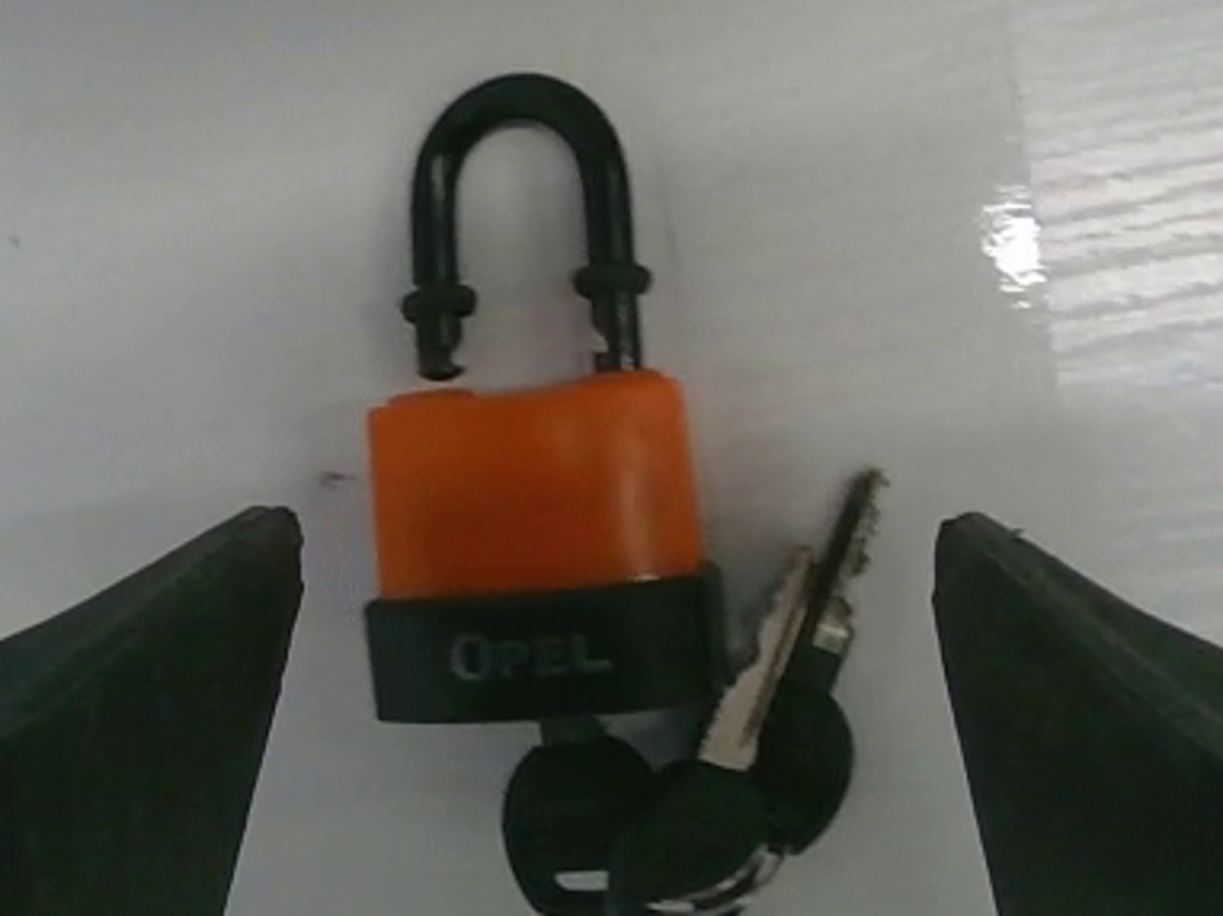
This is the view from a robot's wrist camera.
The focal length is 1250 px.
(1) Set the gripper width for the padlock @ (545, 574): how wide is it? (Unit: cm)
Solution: 4 cm
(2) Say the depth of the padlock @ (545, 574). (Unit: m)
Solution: 0.16 m
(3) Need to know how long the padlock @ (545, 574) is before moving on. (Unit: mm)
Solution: 84 mm
